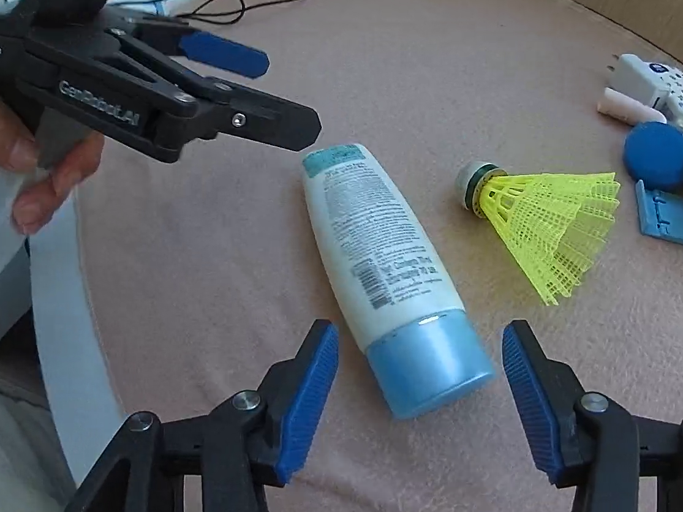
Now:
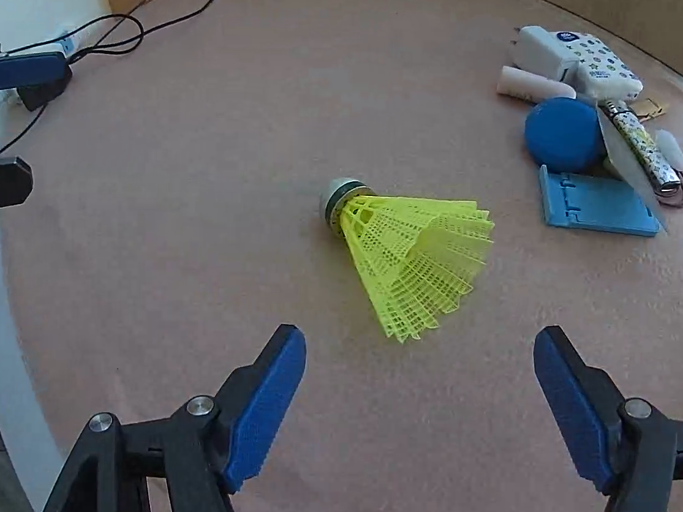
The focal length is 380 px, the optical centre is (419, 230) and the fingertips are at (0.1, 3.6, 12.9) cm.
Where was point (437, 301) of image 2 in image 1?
[564, 276]
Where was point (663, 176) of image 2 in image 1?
out of view
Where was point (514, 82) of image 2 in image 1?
[614, 103]
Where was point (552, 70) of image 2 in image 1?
[646, 97]
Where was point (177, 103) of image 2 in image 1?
[288, 77]
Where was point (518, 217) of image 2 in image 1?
[619, 224]
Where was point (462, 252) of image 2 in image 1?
[590, 232]
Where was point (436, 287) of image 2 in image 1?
[562, 264]
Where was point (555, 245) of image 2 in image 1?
[648, 252]
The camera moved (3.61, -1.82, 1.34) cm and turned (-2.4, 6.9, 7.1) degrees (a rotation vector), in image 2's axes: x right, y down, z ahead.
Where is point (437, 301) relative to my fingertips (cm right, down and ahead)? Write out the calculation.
In image 1: (564, 276)
Lens distortion: too large to triangulate
Depth by eye ≈ 15.9 cm
Right of the camera = (x - centre x) · depth / focal length = (437 - 419) · 15.9 / 380 = 0.8 cm
Down from the camera = (y - centre y) · depth / focal length = (301 - 230) · 15.9 / 380 = 3.0 cm
Offset = (right, down, depth) - fingertips = (0.8, 3.0, 15.9) - (0.1, 3.6, 12.9) = (0.7, -0.6, 3.0) cm
Between the fingers? no
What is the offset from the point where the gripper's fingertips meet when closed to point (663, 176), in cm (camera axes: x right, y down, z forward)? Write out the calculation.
In image 1: out of view, so can't triangulate
Depth by eye ≈ 20.6 cm
Right of the camera ≈ 15.7 cm
Down from the camera ≈ -3.5 cm
Offset = (right, down, depth) - fingertips = (15.7, -3.5, 20.6) - (0.1, 3.6, 12.9) = (15.6, -7.1, 7.7) cm
Between the fingers? no
